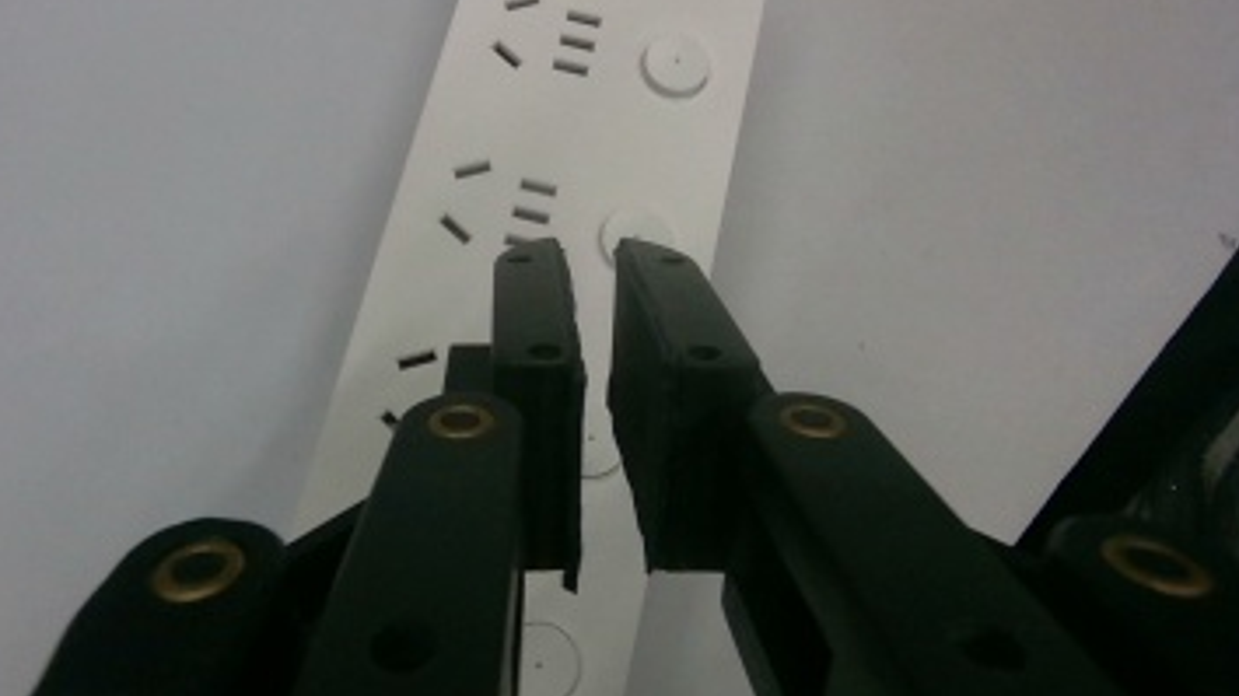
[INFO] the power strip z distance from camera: 0.17 m
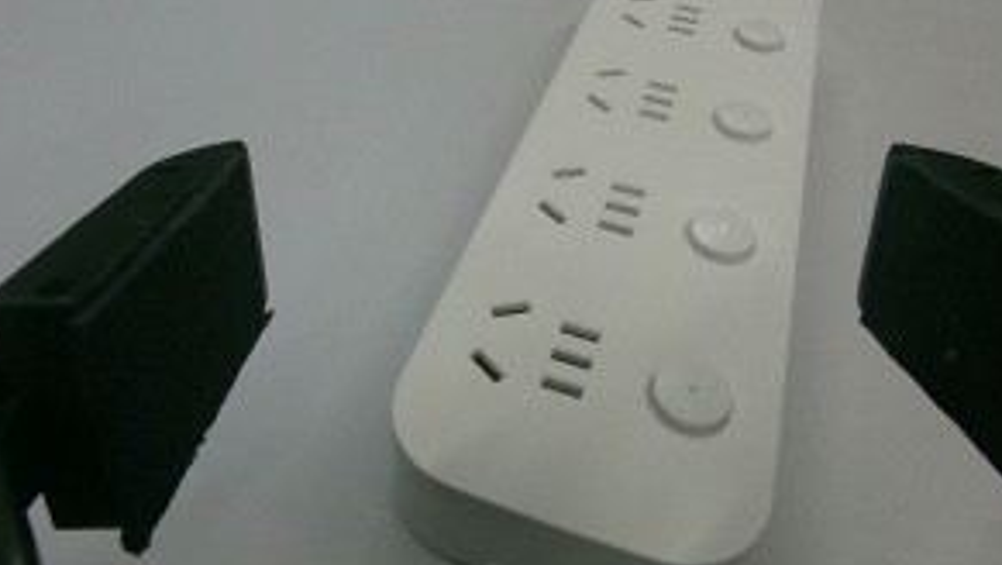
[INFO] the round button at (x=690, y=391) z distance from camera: 0.14 m
